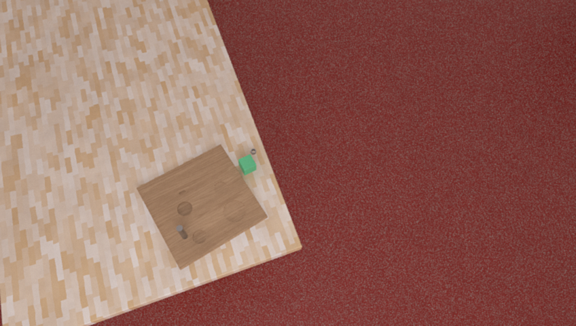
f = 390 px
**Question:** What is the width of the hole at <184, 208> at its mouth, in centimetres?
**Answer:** 3.4

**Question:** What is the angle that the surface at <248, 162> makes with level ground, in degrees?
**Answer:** 0

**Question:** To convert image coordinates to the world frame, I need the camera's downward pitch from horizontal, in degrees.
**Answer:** 65

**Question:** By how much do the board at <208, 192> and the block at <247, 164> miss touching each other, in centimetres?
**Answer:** 0.8

